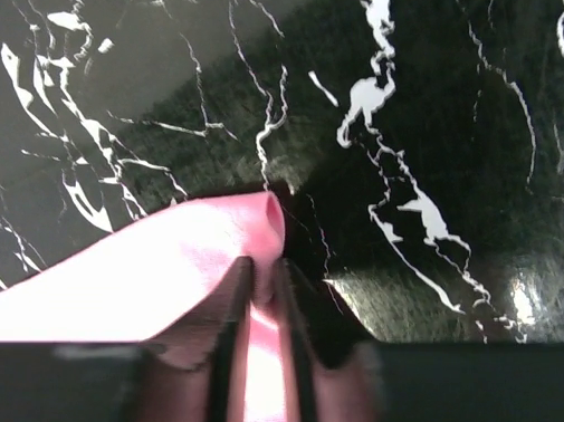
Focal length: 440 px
pixel (410, 54) depth - 0.112 metres
Euclidean pixel (306, 267)–pixel (361, 176) - 0.038 metres
depth reading for pixel (171, 85) - 0.138 metres
proximity winner pixel (271, 221) vs pixel (213, 347) - pixel (213, 347)
estimated depth of pixel (361, 176) - 0.130 metres
distance camera to pixel (327, 338) - 0.080 metres
